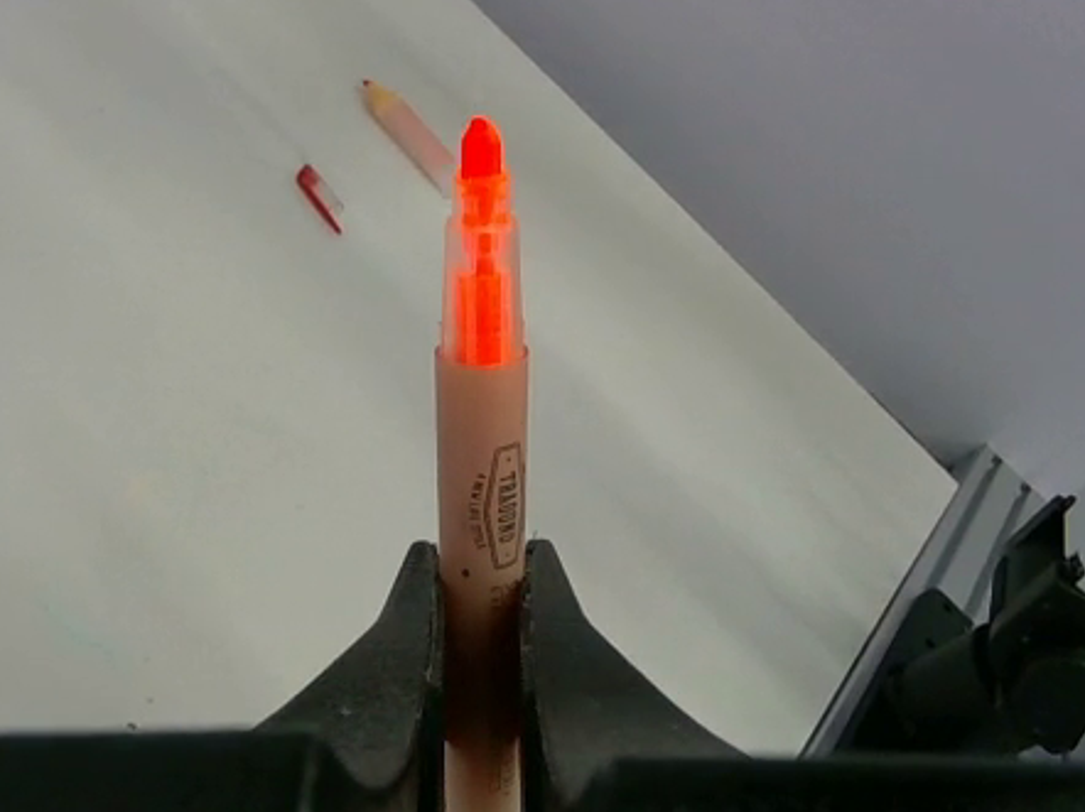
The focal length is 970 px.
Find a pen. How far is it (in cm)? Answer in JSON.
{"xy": [484, 364], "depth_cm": 10.7}
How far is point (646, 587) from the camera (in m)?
0.493
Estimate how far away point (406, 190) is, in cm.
59.1
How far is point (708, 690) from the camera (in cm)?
47.3
